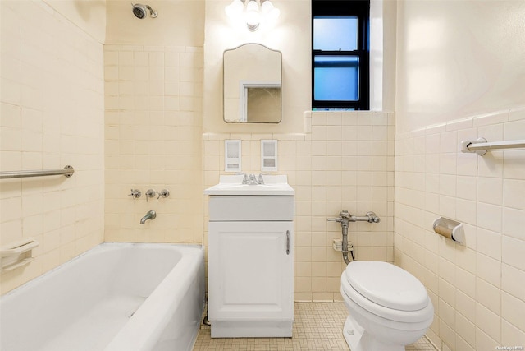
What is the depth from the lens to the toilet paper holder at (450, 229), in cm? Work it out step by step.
Edge pixels: (433, 223), (464, 235)
True span across the line of sight ~ 15.7 cm
Span in pixels = sqrt((464 - 433)**2 + (235 - 223)**2) = 33 px
Focal length ~ 250 px
Depth = focal length * true span / span in pixels = 250 * 15.7 / 33 = 118.9 cm
